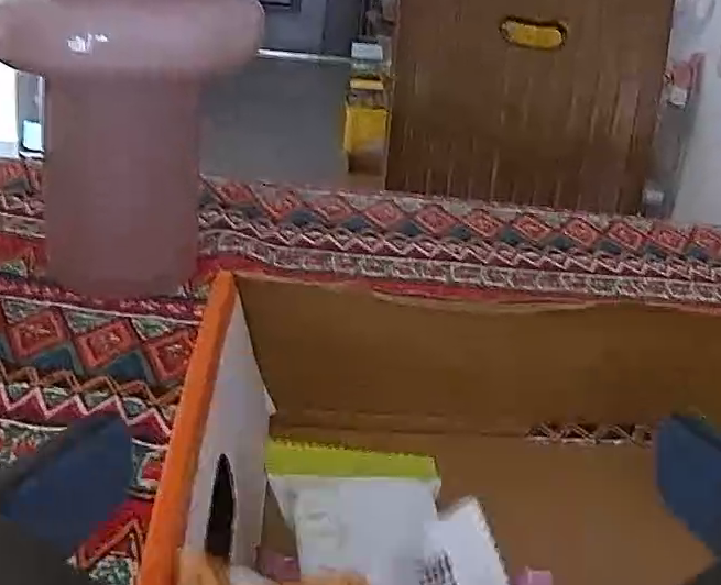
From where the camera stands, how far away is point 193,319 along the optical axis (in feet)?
1.342

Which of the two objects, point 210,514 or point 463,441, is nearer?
point 210,514

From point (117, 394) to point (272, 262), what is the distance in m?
0.160

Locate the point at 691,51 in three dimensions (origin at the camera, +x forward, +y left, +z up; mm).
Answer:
(1908, -842, 604)

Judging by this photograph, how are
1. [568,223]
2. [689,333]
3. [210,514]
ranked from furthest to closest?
[568,223], [689,333], [210,514]

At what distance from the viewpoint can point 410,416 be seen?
34.0cm

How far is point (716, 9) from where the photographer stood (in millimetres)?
1767

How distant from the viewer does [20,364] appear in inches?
13.91

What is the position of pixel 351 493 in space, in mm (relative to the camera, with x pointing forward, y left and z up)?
(243, 3, -60)

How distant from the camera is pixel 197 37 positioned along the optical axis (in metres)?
0.370

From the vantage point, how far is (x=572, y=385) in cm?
33.6

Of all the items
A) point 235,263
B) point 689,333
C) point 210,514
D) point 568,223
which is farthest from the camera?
point 568,223

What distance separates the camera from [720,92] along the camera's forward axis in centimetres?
174.3

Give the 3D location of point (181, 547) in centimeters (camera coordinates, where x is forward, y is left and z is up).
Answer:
(18.8, 4.3, -6.1)

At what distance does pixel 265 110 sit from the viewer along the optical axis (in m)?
3.443

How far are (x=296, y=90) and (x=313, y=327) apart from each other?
3599 mm

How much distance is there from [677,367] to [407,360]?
11.7 cm

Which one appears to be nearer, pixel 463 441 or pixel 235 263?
pixel 463 441

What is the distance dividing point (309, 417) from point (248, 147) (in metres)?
2.755

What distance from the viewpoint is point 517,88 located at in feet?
3.546

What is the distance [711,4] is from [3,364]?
192.1cm
